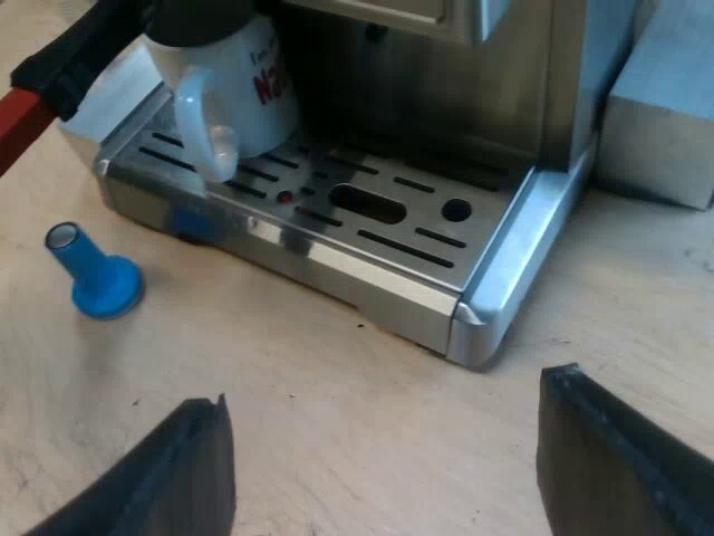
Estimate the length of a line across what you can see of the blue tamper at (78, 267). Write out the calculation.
Real size ≈ 7.2 cm
Opposite edges: (46, 246), (134, 305)
Size in the image = √((134 - 46)² + (305 - 246)²) = 106 px
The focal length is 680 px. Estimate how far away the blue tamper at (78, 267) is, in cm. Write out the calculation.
Depth = focal length · real size / size in the image = 680 · 7.2 / 106 = 46.2 cm
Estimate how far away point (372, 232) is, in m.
0.424
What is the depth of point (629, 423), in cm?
9.4
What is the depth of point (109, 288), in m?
0.481
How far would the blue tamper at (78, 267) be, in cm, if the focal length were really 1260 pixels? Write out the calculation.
Depth = focal length · real size / size in the image = 1260 · 7.2 / 106 = 85.6 cm
